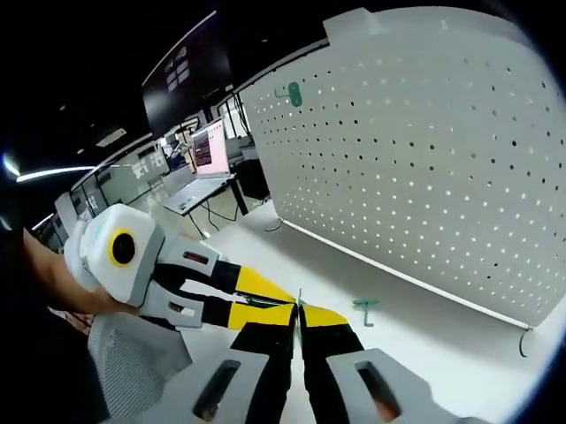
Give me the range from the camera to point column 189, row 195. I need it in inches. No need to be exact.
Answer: 26
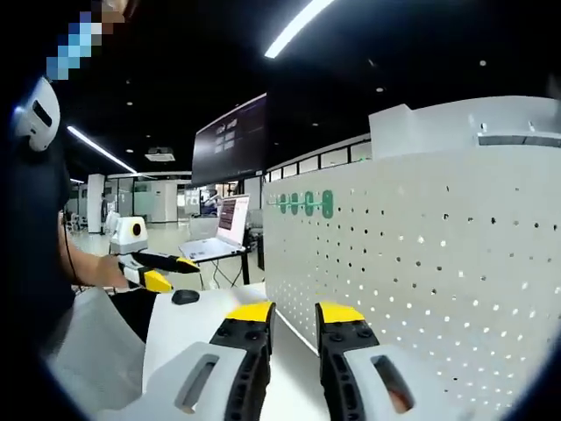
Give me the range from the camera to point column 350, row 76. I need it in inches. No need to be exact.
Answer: 71
